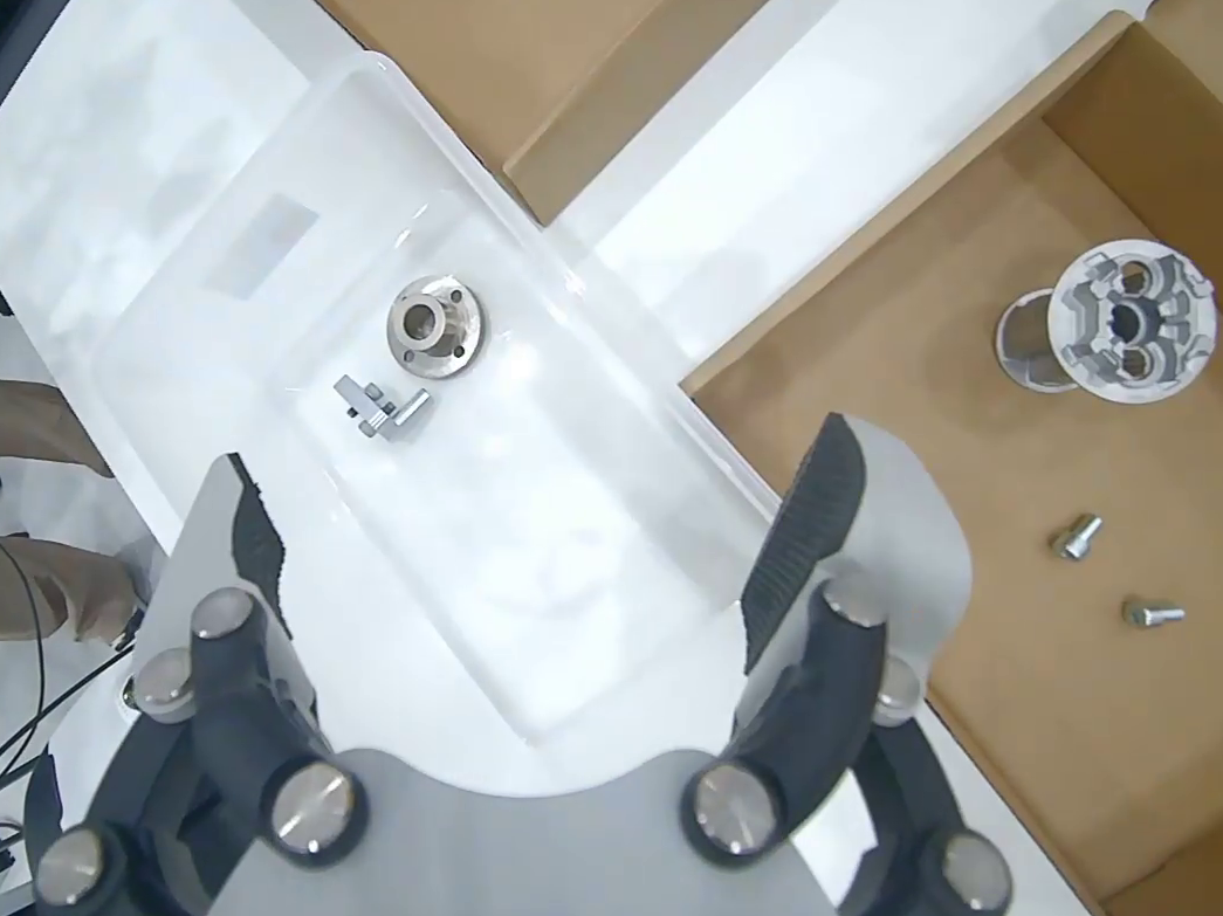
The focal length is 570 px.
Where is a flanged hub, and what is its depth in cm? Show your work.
Pixel: (434, 328)
Edges: (399, 364), (471, 293)
Apparent span = √((471 − 399)² + (364 − 293)²) = 101 px
Physical span ≈ 5.6 cm
Depth = focal length × physical span ÷ apparent span = 570 × 5.6 ÷ 101 = 31.6 cm
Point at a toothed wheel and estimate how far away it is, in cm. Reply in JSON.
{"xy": [1138, 323], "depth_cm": 18.2}
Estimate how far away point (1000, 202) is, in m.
0.238
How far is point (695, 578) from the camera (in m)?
0.279
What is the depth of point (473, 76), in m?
0.311
